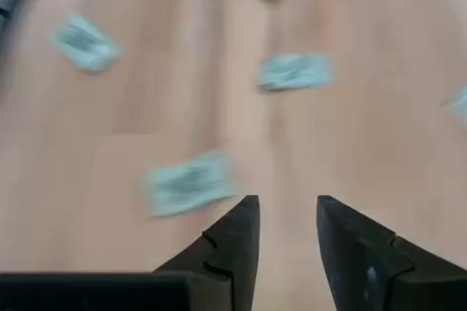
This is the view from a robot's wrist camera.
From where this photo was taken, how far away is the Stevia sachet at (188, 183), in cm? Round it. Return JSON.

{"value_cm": 23}

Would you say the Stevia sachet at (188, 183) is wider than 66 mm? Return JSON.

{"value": false}

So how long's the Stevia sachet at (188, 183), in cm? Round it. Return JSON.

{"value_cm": 6}

